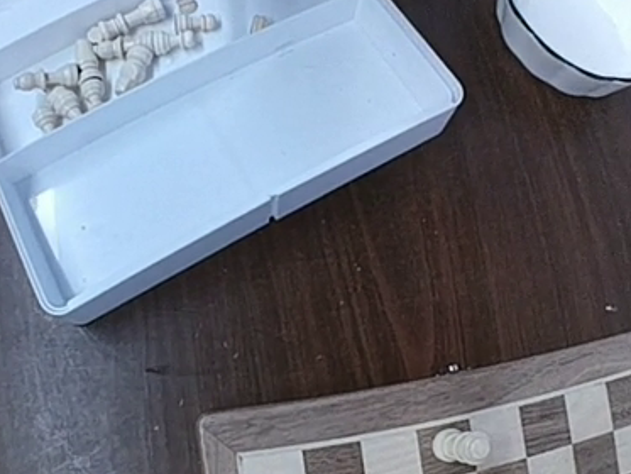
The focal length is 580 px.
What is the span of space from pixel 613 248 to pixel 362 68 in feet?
0.695

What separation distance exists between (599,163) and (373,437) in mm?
253

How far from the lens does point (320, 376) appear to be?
0.318 m

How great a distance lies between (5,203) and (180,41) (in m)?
0.157

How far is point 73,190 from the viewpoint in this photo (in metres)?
0.330

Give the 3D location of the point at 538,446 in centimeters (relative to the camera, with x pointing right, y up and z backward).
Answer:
(12.7, -11.7, -29.3)

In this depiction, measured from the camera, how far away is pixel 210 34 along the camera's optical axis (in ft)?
1.222

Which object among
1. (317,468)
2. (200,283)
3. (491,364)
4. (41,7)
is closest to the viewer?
(317,468)

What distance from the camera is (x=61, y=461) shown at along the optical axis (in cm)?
28.6

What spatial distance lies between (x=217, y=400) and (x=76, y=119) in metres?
0.182

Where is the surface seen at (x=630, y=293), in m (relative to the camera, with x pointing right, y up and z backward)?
(0.216, -0.039, -0.353)

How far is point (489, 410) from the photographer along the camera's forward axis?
0.297 meters

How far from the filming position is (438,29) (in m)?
0.399

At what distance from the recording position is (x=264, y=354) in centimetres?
31.8

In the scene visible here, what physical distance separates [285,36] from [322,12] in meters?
0.030

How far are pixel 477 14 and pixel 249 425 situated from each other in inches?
13.19

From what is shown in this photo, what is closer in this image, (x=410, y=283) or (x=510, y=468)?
(x=510, y=468)

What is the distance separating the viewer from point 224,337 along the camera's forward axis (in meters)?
0.319

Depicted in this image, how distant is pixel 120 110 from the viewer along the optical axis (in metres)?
0.331

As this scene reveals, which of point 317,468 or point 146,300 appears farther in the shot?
point 146,300

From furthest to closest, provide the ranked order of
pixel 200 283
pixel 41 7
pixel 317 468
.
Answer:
pixel 41 7, pixel 200 283, pixel 317 468

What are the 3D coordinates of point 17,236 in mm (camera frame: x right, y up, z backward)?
(-160, 0, -281)

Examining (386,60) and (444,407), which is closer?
(444,407)
